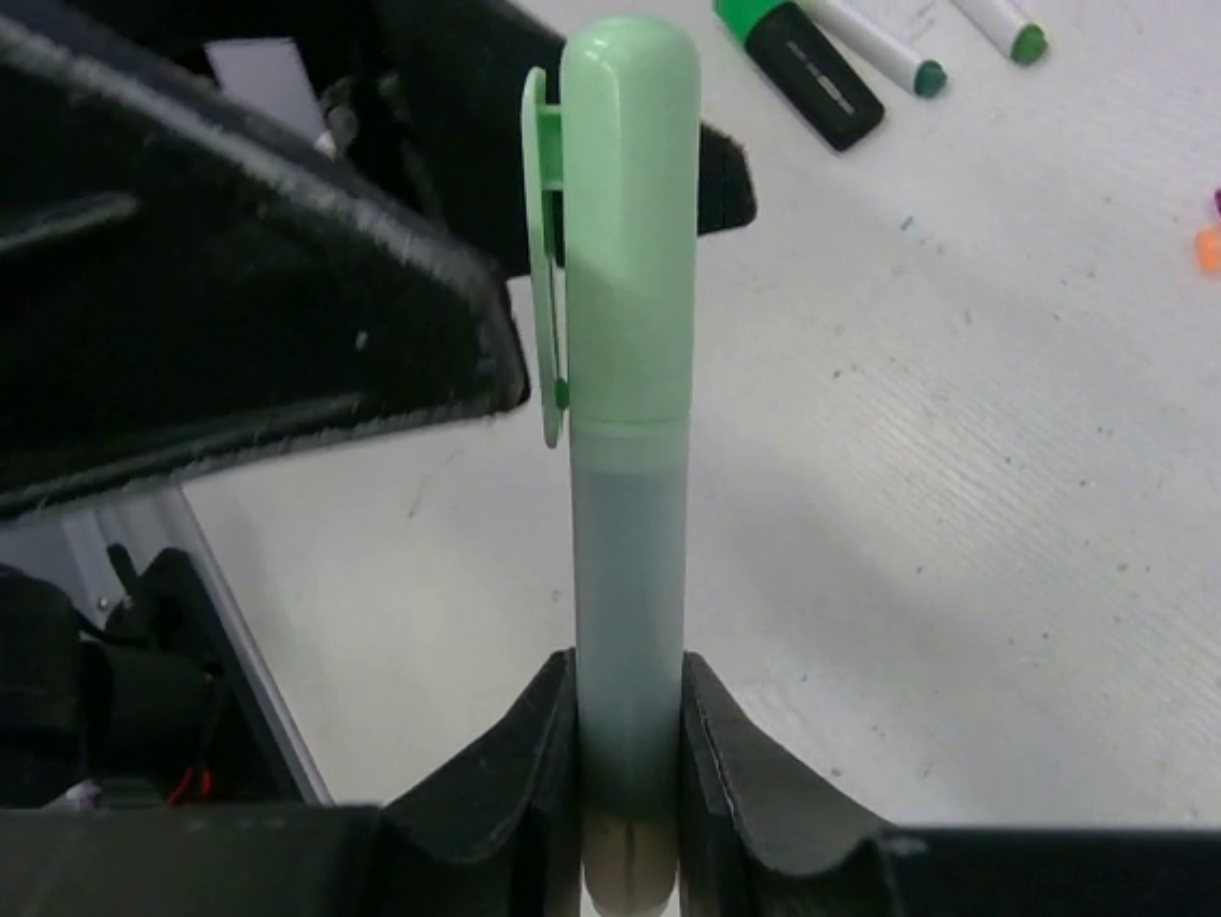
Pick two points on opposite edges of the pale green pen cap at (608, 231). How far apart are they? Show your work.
Real size: about 1.7 cm
Edges: (529, 231), (695, 231)
Size in the image = 695 - 529 = 166 px
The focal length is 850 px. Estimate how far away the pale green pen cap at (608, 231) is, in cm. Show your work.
Depth = focal length * real size / size in the image = 850 * 1.7 / 166 = 8.7 cm
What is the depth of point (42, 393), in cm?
8.4
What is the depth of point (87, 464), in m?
0.09
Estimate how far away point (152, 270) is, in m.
0.07
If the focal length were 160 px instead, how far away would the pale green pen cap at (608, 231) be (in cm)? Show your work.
Depth = focal length * real size / size in the image = 160 * 1.7 / 166 = 1.6 cm
